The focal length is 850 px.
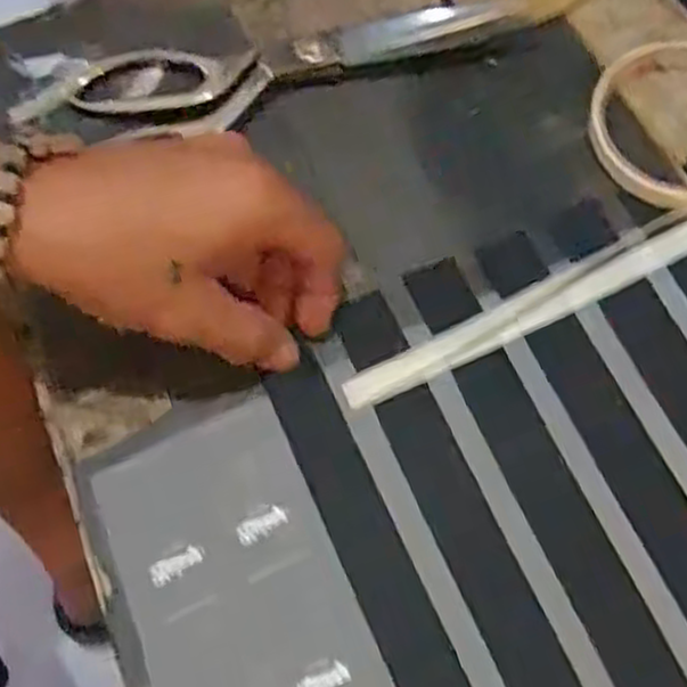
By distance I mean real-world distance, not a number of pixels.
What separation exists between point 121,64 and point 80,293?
0.180 m

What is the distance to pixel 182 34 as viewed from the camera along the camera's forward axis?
431 millimetres

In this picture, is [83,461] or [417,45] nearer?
[83,461]

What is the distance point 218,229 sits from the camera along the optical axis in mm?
303

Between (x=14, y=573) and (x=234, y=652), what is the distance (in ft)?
1.356

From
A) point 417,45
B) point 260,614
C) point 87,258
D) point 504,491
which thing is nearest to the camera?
point 87,258

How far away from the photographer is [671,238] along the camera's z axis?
0.372 m

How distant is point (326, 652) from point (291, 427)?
0.287ft

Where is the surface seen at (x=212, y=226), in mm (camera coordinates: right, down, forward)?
(-47, -43, 303)

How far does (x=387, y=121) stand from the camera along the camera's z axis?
40.7 centimetres

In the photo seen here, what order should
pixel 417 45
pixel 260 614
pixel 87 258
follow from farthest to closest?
1. pixel 417 45
2. pixel 260 614
3. pixel 87 258

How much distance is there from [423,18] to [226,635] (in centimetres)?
29.5

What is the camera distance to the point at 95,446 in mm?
368

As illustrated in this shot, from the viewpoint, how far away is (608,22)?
0.414 m

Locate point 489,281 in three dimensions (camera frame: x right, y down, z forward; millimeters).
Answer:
(65, -28, 377)

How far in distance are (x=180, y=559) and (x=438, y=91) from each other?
244mm

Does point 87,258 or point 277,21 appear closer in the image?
point 87,258

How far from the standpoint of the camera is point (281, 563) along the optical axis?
34.5 cm

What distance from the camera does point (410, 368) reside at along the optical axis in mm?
364

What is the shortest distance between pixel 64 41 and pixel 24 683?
492 millimetres

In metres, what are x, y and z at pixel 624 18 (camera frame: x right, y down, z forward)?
(0.144, -0.166, 0.414)

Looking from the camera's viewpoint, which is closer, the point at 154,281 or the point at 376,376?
the point at 154,281

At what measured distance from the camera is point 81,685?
27.34 inches
